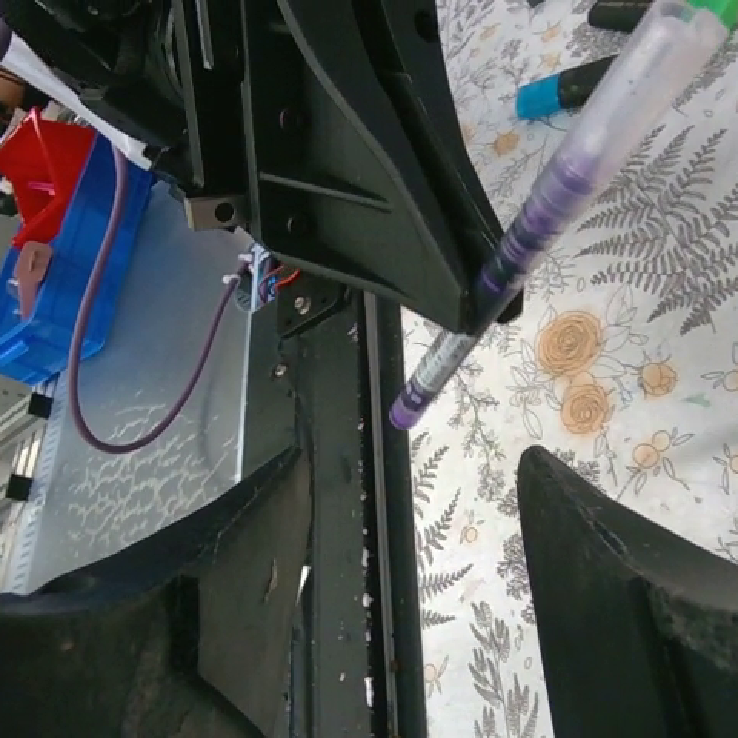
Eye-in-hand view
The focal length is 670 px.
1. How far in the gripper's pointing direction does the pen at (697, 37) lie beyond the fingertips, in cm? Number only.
1.8
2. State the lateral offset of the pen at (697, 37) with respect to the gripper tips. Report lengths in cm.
4.2 to the right
